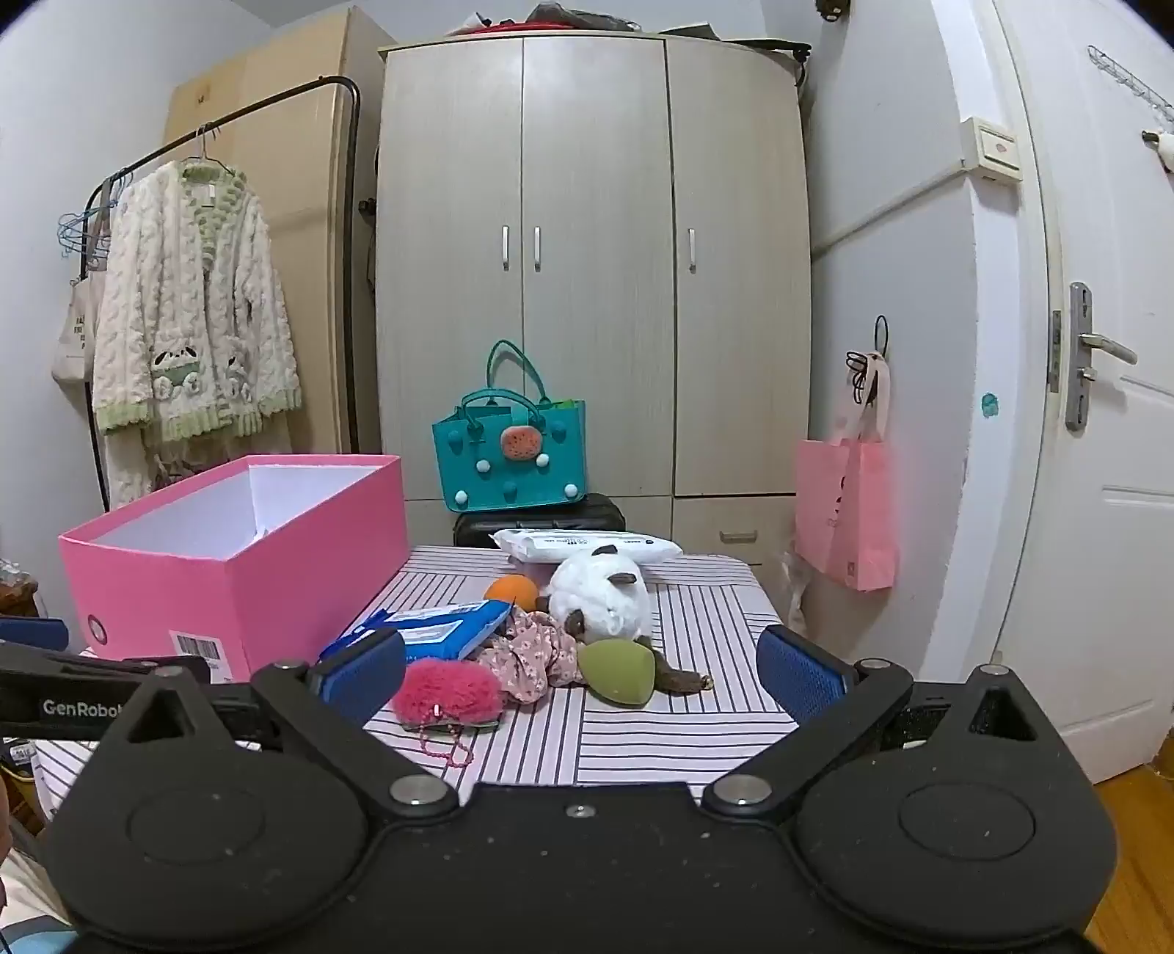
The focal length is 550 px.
Query: Is the width of the teal bag at (519, 452) greater than 18 in? Return a boolean.
Result: False
Query: to bring the teal bag at (519, 452) to the white fluffy plush animal, closer to camera or farther from camera?
Result: Closer.
Query: If a person carried the white fluffy plush animal to the pink paper bag at (845, 534), would they be moving it farther from the camera or closer to the camera?
Result: Farther.
Query: Horizontally in the photo, is the path from the pink paper bag at (845, 534) to the teal bag at (519, 452) to the right or to the left?
Result: Left.
